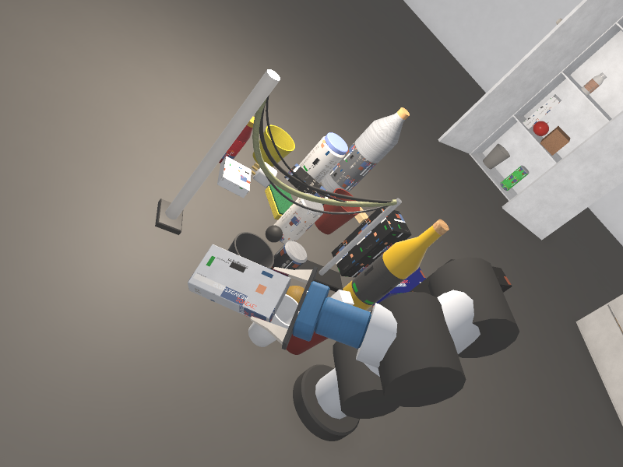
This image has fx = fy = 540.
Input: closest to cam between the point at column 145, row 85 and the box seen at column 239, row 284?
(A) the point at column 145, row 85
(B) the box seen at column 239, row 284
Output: B
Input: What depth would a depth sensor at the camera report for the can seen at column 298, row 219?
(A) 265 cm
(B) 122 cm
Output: B
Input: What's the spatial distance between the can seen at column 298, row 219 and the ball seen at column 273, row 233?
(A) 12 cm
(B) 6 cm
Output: B
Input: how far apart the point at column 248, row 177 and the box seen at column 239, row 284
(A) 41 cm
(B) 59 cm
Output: B
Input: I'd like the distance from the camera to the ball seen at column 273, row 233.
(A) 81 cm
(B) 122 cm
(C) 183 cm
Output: B
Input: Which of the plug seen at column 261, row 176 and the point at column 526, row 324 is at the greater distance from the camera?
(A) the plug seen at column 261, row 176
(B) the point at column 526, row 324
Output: B
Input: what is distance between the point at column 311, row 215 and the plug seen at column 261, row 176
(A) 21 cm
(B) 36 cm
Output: A
